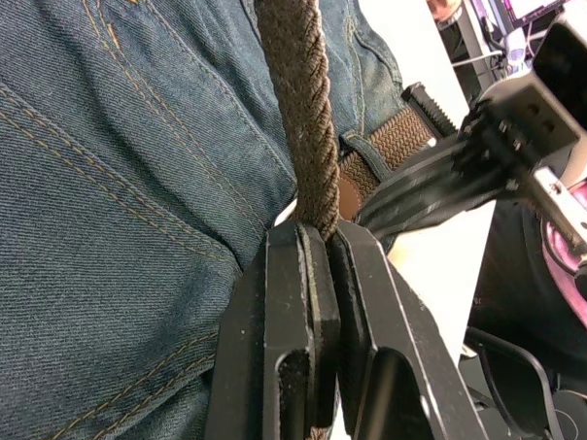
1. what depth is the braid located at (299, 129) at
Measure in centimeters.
The braid located at (299, 129) sits 8.3 centimeters from the camera.
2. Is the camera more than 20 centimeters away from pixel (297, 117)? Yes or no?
no
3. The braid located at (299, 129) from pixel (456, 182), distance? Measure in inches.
The Euclidean distance from the braid located at (299, 129) to pixel (456, 182) measures 5.0 inches.
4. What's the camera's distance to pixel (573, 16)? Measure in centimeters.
Pixel (573, 16) lies at roughly 13.6 centimeters from the camera.
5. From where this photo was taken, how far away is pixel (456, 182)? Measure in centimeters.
Pixel (456, 182) is at a depth of 18.3 centimeters.
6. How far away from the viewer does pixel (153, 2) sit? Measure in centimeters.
The z-distance from the camera to pixel (153, 2) is 17.8 centimeters.
